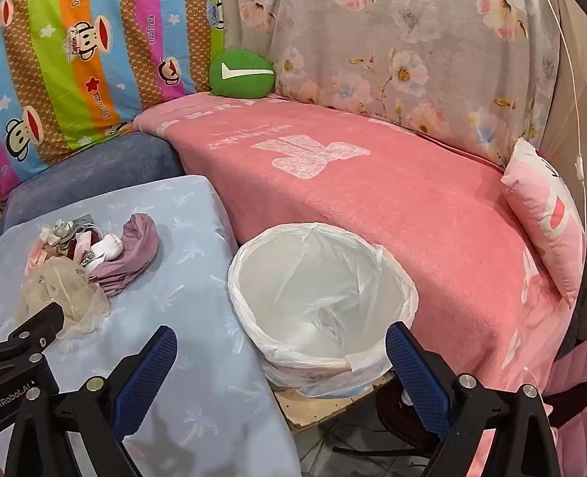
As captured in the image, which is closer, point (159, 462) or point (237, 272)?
point (159, 462)

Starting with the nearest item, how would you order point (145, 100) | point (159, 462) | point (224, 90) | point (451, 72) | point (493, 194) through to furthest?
point (159, 462) → point (493, 194) → point (451, 72) → point (145, 100) → point (224, 90)

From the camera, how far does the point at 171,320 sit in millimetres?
290

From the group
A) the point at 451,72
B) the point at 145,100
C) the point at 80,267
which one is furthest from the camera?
the point at 145,100

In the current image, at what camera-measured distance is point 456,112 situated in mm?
698

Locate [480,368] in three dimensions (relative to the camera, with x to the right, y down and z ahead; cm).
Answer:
(29.7, 19.4, 28.9)

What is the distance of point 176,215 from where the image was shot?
46.4 cm

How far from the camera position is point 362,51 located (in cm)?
80.1

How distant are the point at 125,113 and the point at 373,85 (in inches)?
42.72

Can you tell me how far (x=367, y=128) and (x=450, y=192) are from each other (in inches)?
16.74

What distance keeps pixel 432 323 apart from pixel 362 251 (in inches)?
6.50

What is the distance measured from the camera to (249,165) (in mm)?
553

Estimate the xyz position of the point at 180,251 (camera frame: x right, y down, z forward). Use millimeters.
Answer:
(-181, 19, 389)

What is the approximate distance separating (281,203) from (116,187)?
0.618 m

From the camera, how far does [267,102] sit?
109.4 cm

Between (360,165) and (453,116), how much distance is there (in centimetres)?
50.1

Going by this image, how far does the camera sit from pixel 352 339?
46.8 centimetres

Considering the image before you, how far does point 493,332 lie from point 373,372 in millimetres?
201

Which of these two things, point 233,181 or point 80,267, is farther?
point 233,181

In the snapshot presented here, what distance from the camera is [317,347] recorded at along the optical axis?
513 millimetres

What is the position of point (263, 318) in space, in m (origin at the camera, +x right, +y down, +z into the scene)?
(-0.055, 0.145, 0.457)

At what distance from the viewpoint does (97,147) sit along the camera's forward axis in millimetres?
861

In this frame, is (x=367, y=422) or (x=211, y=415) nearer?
(x=211, y=415)
